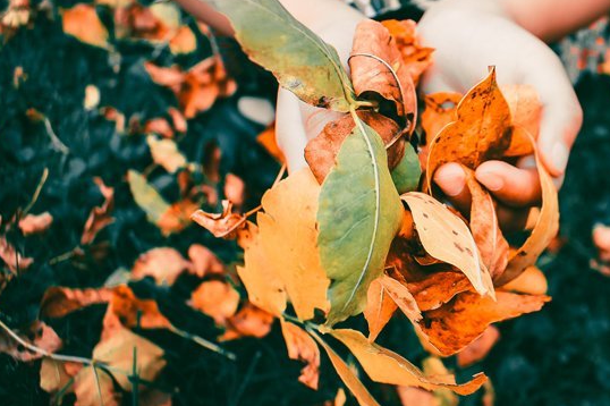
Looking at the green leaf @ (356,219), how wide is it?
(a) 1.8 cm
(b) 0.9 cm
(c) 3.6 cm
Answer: c
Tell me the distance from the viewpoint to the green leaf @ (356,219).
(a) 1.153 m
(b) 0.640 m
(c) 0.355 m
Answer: c
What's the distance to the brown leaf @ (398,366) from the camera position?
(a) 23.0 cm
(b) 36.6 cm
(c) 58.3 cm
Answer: b
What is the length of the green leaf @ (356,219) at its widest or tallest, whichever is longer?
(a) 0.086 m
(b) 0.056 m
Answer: a
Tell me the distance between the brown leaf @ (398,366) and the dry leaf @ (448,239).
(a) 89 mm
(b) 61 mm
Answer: b
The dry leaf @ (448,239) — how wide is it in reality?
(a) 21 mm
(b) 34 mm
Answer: a
